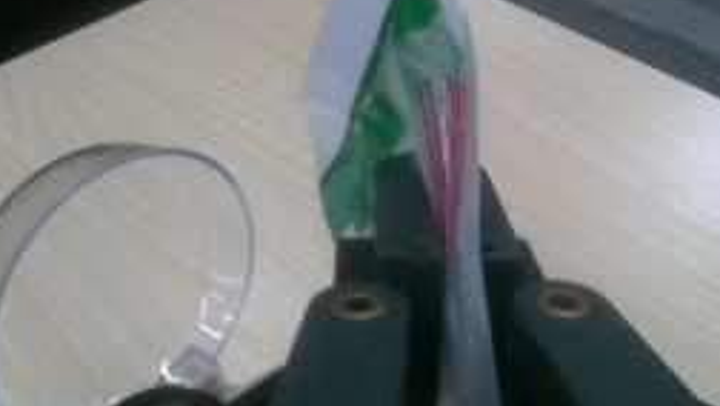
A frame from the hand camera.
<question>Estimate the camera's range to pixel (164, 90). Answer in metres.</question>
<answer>Roughly 0.433 metres from the viewpoint.</answer>
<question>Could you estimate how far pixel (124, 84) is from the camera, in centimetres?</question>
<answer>Somewhere near 43.6 centimetres.</answer>
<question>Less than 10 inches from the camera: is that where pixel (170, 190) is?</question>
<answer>No.</answer>
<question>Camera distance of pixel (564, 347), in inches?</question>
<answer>Around 2.5 inches.</answer>
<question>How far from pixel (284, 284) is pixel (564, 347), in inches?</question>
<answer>They're about 10.9 inches apart.</answer>
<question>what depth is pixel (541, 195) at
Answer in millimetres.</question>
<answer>370 millimetres or so.</answer>
